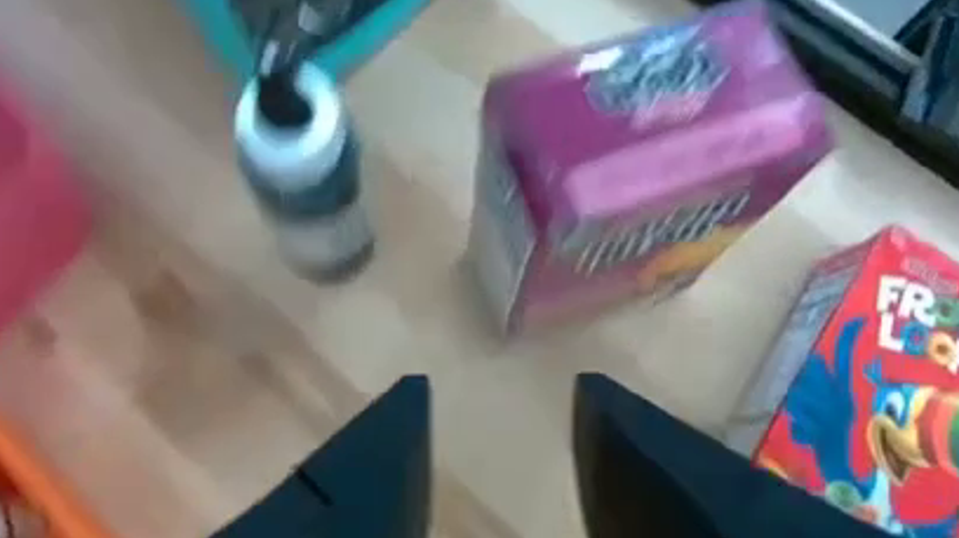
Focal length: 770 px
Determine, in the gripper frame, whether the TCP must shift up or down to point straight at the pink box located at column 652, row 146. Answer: For pointing at the pink box located at column 652, row 146, the required vertical shift in the gripper's frame is up.
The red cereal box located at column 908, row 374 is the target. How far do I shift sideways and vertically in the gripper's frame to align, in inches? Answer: Aligning the claw with the red cereal box located at column 908, row 374 in the gripper's own frame takes 5.3 inches to the right and 2.2 inches down.
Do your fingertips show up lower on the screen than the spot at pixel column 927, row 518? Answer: Nope.
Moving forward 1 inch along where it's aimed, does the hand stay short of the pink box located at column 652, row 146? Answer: Yep.
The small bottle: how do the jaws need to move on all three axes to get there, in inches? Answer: Move the gripper 1.9 inches to the left, 0.5 inches up and 4.2 inches forward.
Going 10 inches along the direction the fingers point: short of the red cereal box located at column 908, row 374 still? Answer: Nope.
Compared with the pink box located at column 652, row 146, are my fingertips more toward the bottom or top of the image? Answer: The fingertips are closer to the bottom edge than the pink box located at column 652, row 146.
